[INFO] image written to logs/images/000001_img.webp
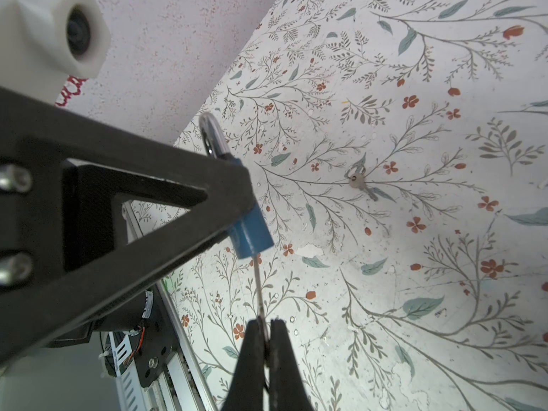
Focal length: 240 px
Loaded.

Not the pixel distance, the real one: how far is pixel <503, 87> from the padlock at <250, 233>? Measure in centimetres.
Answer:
28.8
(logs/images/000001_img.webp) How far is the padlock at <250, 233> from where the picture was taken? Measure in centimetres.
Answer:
9.1
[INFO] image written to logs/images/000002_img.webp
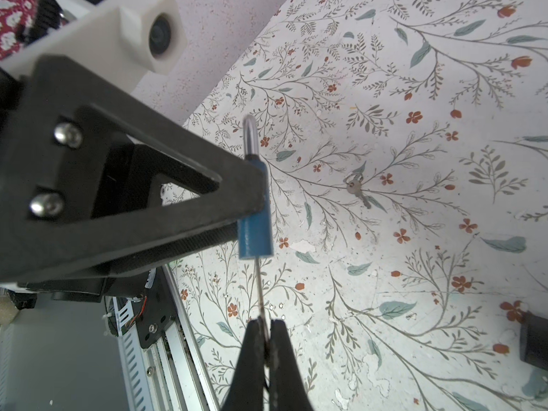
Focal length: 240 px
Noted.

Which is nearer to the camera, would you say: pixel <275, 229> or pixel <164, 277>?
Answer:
pixel <275, 229>
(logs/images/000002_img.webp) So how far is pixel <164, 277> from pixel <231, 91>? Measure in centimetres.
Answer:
35.7
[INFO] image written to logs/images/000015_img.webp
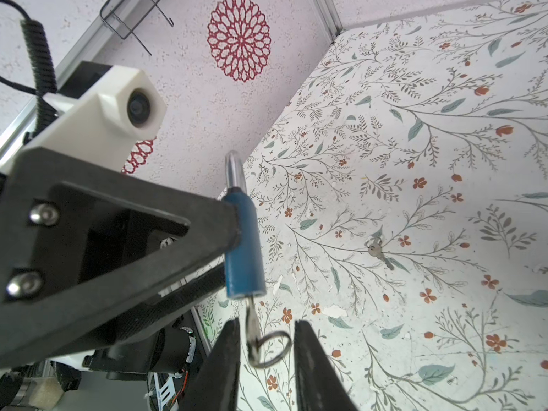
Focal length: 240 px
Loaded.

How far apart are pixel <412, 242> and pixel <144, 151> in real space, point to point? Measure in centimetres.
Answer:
56.3
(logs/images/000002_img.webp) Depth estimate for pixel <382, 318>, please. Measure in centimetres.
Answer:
23.1
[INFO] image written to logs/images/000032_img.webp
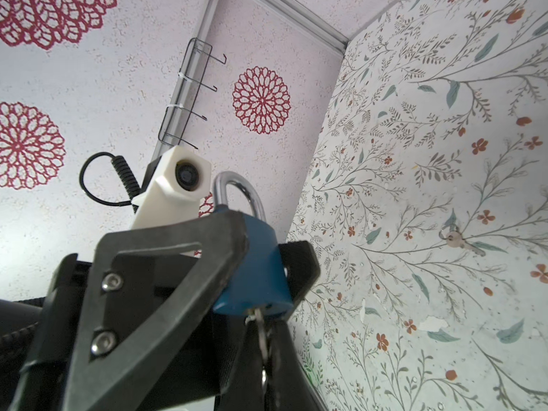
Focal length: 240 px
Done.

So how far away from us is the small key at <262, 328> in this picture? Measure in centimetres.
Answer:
8.6
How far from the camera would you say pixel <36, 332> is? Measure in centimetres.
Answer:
9.7
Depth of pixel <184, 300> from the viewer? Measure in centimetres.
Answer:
7.8
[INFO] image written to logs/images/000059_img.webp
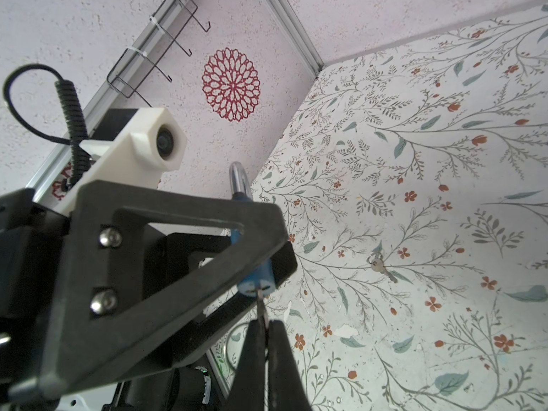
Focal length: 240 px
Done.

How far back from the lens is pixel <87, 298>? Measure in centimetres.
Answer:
7.5
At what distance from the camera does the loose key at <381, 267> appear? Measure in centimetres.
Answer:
32.4
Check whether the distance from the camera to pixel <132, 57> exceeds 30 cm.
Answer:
yes
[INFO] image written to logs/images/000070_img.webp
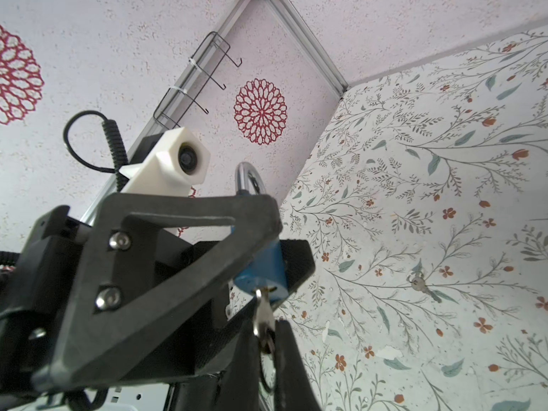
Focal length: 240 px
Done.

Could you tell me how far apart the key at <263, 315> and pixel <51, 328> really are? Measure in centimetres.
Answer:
7.5
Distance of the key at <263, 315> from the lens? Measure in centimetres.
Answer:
9.3
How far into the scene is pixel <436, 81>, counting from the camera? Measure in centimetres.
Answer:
47.8
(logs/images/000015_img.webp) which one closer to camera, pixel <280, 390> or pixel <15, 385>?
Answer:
pixel <280, 390>
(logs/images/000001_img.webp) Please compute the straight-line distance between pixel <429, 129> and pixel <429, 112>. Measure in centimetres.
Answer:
2.0
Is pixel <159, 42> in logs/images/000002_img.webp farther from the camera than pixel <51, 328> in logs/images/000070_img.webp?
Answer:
yes
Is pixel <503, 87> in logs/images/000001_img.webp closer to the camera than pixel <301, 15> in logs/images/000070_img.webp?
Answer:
yes
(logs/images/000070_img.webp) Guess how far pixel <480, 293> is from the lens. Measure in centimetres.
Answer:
27.7
